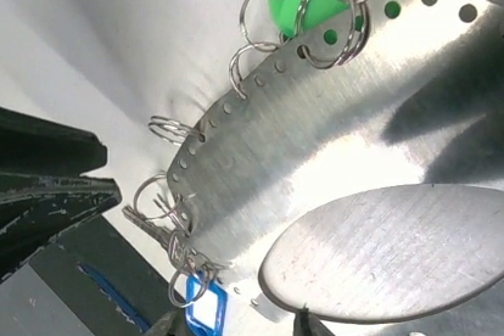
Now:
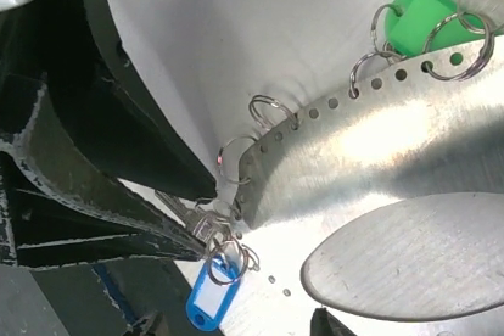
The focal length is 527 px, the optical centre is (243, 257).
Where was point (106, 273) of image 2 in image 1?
[115, 291]
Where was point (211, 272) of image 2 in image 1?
[184, 287]
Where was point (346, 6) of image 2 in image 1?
out of view
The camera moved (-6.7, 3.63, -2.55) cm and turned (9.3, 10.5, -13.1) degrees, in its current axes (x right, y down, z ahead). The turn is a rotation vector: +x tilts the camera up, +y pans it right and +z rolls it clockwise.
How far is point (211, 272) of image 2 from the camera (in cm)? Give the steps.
In image 1: (184, 287)
Lens distortion: small
With the camera's turn undone = (184, 287) rotated by (-9.3, -10.5, 13.1) degrees = (65, 350)
Disparity in x = 65 - 211 = -146 px
Pixels from centre = 65 - 243 = -178 px
Depth = (focal length * move right - pixels from centre * move ahead) / disparity = (527 * (-6.7) - (-178) * (-2.55)) / (-146) = (-3530.9 - 453.9) / (-146) = -3984.8 / (-146) = 27.3 cm
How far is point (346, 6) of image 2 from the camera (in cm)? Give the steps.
In image 1: out of view, so can't triangulate
Depth by eye: about 20.2 cm
